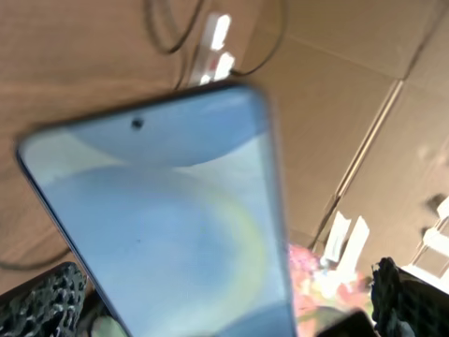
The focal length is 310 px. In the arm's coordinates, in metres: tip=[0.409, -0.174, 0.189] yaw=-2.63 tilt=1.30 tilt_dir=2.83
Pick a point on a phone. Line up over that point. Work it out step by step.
Phone: at (152, 174)
Where the gripper would land: (106, 222)
Offset right in the picture ≈ 0.019 m
Offset up in the picture ≈ 0.009 m
Picture right, in the arm's axes = (cos(yaw), sin(yaw)) = (cos(-2.63), sin(-2.63)) = (-0.872, -0.490)
Picture up, in the arm's axes = (-sin(yaw), cos(yaw)) = (0.490, -0.872)
Move = offset right × picture right + offset up × picture up = 0.019 × (-0.872, -0.490) + 0.009 × (0.490, -0.872) = (-0.012, -0.017) m
Target = tip + move = (0.409, -0.174) + (-0.012, -0.017) = (0.397, -0.191) m
Distance to move = √((-0.012)² + (-0.017)²) = 0.021 m
Lined up to begin with (within 0.02 m)? 0.021 ≥ 0.02, so no
